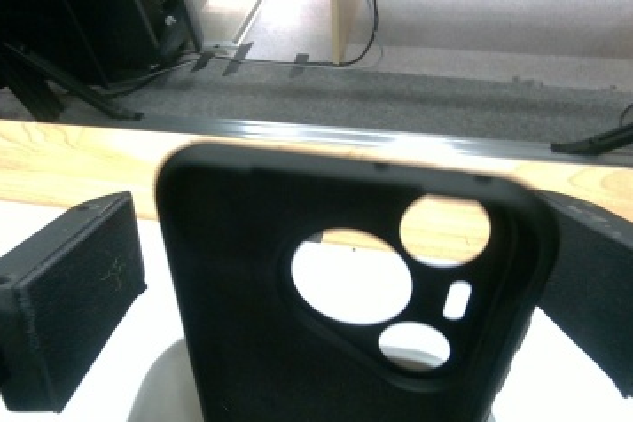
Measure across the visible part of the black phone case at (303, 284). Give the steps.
Real size ≈ 7.9 cm
Edge pixels: (174, 284), (543, 284)
Size in pixels = 543 - 174 = 369 px
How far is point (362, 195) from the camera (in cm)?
7.1
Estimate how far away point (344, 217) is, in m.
0.075
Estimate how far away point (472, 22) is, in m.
1.477
